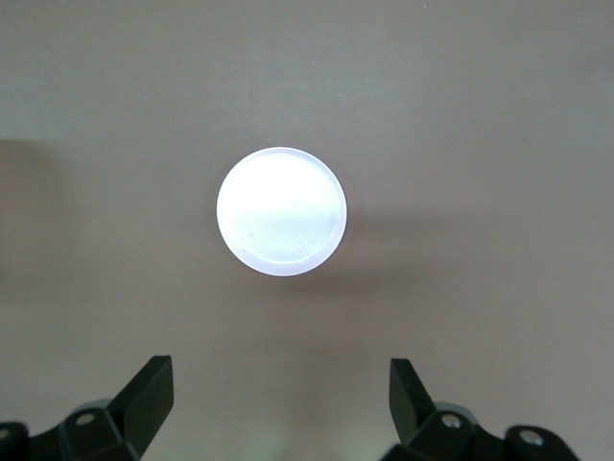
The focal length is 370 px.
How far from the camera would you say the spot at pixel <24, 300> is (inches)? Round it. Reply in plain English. I'd estimate 24 inches.
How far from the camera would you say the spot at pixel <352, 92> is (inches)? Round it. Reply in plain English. I'd estimate 20 inches.
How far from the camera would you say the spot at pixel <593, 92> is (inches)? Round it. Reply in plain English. I'd estimate 19 inches.
